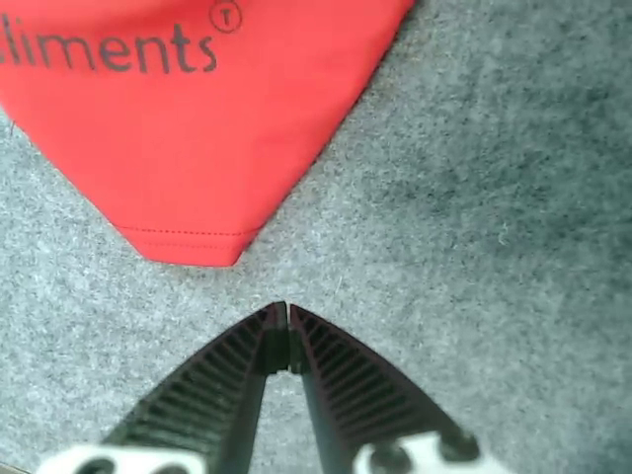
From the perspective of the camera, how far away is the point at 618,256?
0.157 metres

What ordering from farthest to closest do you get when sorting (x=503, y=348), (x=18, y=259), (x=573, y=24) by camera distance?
(x=18, y=259) → (x=503, y=348) → (x=573, y=24)

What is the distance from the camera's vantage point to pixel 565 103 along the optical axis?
152mm

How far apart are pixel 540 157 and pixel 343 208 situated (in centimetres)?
7.2

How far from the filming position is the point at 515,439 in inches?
6.80

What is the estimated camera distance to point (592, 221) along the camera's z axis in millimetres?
157

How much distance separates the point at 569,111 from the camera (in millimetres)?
152

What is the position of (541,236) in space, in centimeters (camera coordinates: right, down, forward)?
(8.1, 0.0, 16.1)

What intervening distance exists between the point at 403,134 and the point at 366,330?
0.078 metres

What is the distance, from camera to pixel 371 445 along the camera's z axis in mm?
77

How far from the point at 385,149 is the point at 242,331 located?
0.088 m

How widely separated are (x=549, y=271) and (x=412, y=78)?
8.5 centimetres

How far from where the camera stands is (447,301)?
171 millimetres

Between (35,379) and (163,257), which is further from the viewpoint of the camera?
(35,379)

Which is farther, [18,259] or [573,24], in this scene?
[18,259]

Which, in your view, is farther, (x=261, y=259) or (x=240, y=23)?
(x=261, y=259)

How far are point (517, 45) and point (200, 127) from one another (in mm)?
113

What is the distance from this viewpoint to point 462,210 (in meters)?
0.164

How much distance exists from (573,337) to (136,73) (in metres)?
0.185

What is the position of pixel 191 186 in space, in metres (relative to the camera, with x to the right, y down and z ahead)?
(-0.046, -0.019, 0.166)

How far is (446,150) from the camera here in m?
0.162

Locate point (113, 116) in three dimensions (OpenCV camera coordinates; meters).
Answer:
(-0.074, -0.045, 0.165)

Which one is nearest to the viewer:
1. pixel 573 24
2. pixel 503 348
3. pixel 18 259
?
pixel 573 24
